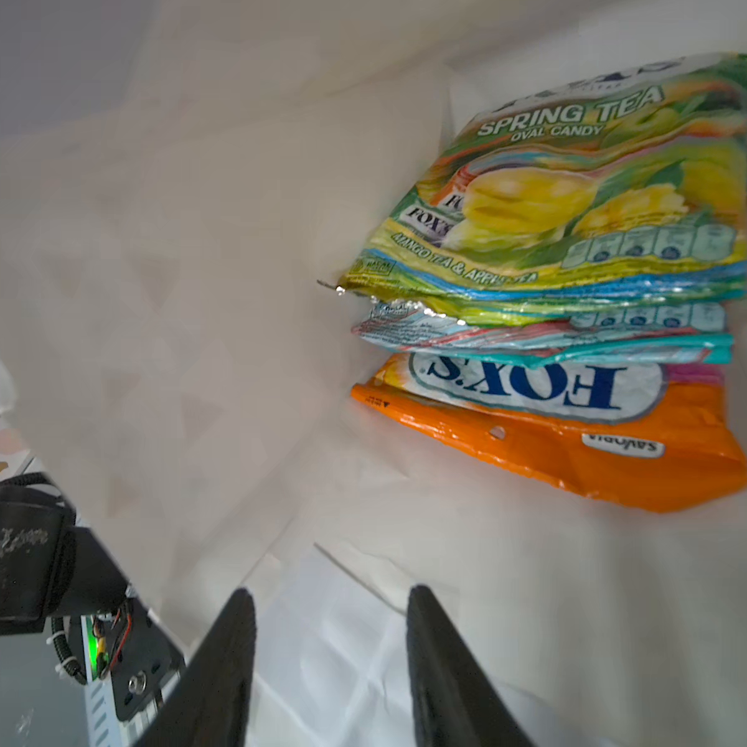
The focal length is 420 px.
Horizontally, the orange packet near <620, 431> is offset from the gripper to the right.
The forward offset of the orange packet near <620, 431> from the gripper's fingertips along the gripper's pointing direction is 6 cm.
